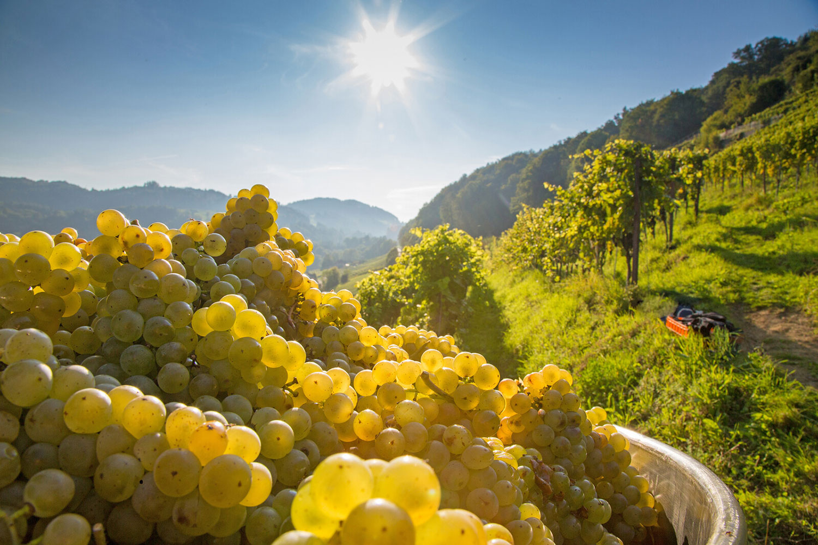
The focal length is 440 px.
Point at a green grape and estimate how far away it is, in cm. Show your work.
Pixel: (410, 487)
Edges: (386, 466), (436, 509)
Span in pixels = sqrt((436 - 386)^2 + (509 - 466)^2) = 66 px
True span ≈ 1.5 cm
Distance = focal length * true span / span in pixels = 440 * 1.5 / 66 = 10.0 cm
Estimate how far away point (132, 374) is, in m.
0.115
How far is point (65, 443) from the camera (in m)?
0.105
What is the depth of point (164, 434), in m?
0.107
